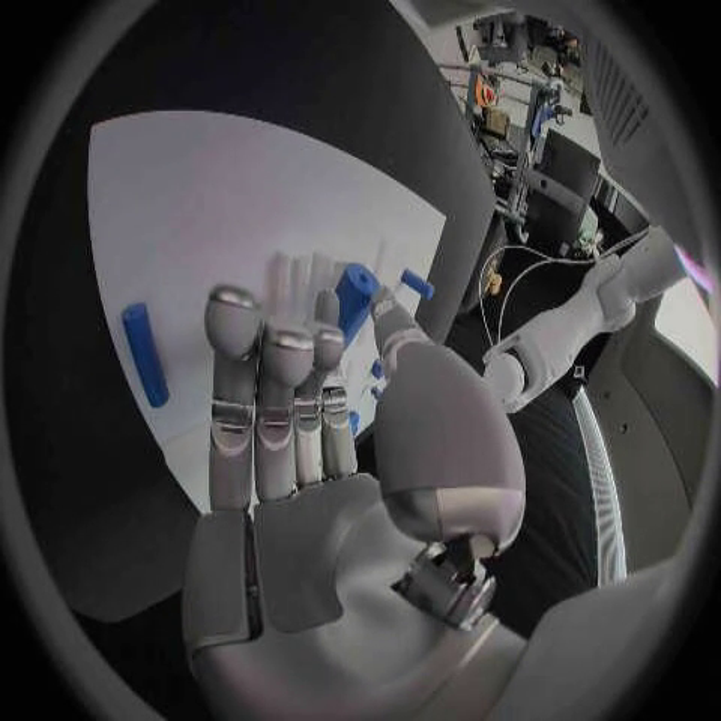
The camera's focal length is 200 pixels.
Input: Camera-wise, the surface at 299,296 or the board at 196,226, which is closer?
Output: the board at 196,226
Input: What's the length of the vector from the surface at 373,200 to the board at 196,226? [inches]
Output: about 5.5 in
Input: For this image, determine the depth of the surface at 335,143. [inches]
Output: about 4.4 in
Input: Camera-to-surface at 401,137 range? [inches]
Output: about 5.7 in
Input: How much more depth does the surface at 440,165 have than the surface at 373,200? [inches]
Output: about 1.8 in
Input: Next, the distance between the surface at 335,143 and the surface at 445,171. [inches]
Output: about 7.7 in
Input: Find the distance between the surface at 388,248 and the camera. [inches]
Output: about 8.0 in
